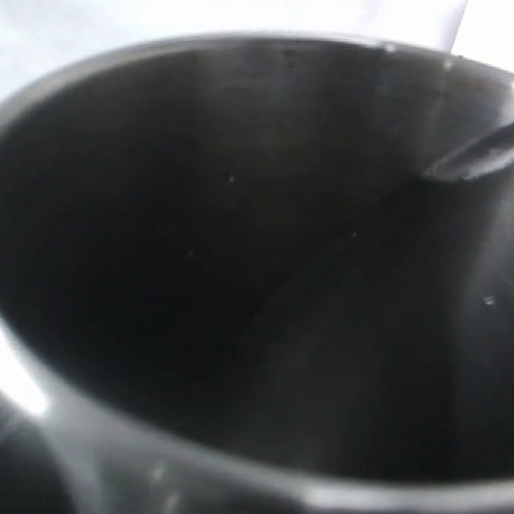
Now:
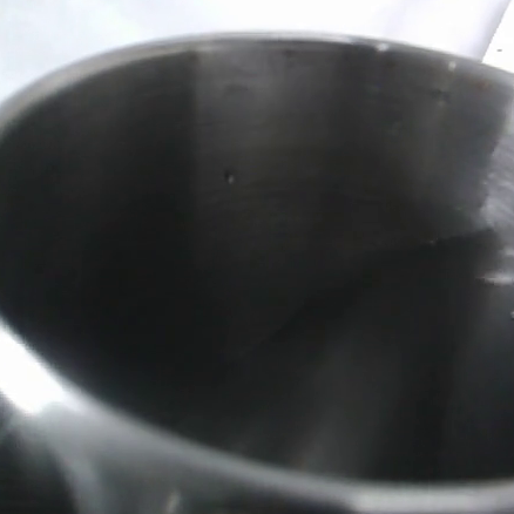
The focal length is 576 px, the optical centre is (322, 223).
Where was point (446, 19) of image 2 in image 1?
[403, 33]
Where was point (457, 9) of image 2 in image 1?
[412, 22]
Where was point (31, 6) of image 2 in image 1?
out of view
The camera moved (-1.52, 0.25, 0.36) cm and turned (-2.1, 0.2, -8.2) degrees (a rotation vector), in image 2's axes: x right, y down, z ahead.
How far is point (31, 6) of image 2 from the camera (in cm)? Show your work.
Same point in image 1: out of view, so can't triangulate
Depth ≈ 38.3 cm
